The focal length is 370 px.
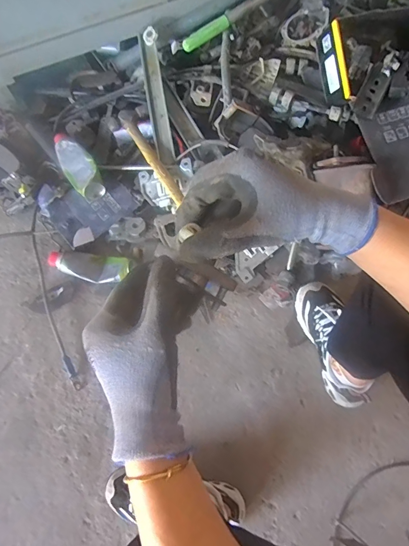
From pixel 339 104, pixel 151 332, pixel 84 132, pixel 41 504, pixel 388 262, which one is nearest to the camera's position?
pixel 151 332

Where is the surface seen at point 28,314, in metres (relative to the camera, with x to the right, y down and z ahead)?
(-0.406, 0.095, 0.854)

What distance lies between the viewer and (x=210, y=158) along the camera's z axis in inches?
34.39

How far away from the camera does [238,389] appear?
2.655ft

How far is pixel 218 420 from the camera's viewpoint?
78.7 centimetres

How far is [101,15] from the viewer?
85.8cm

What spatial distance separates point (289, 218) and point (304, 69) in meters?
0.803

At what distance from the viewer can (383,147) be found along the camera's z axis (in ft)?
2.625

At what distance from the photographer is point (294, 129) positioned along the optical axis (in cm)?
93.4

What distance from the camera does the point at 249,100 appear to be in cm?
93.8

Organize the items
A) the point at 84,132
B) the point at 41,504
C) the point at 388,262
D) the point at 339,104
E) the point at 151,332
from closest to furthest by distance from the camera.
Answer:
the point at 151,332 < the point at 388,262 < the point at 41,504 < the point at 339,104 < the point at 84,132

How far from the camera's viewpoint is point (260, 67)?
908 mm

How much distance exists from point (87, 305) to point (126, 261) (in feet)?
0.447

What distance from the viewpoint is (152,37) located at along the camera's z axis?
909 millimetres

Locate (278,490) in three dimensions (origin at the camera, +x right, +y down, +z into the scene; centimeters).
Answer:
(14.8, 43.6, 74.6)

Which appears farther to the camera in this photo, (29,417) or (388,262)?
(29,417)

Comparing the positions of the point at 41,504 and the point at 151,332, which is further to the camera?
the point at 41,504

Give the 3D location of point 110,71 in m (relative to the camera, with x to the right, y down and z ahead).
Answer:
(-0.245, -0.525, 0.977)

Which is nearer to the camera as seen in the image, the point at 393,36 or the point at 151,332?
the point at 151,332

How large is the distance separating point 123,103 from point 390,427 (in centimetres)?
98.8

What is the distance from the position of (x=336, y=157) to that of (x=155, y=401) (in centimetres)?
68.0

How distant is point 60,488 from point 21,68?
950 millimetres

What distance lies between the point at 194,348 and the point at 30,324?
0.380 m
